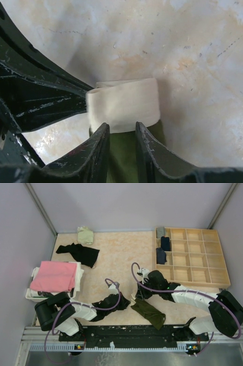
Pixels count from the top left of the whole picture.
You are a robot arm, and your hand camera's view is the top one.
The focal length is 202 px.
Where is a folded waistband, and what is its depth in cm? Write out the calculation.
Location: (123, 104)
Edge pixels: (86, 109), (159, 103)
Size in pixels = √((159 − 86)² + (109 − 103)²) = 73 px
Actual size ≈ 6.4 cm
Distance = focal length × actual size / size in pixels = 202 × 6.4 / 73 = 17.7 cm
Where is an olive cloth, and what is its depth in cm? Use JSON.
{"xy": [122, 173], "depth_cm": 19.9}
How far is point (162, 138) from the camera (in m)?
0.192
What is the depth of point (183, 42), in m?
0.178
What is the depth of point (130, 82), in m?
0.173
